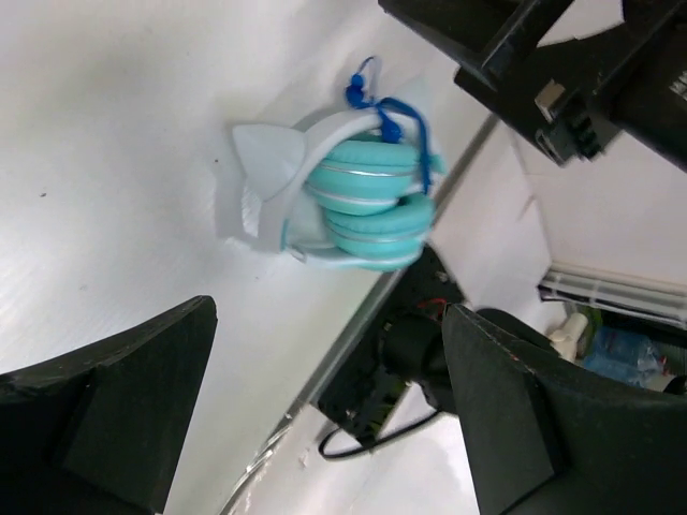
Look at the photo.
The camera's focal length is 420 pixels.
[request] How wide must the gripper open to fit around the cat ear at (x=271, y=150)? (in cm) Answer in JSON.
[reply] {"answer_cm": 4.5}
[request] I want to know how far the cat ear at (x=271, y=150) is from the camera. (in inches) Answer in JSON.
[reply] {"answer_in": 11.0}
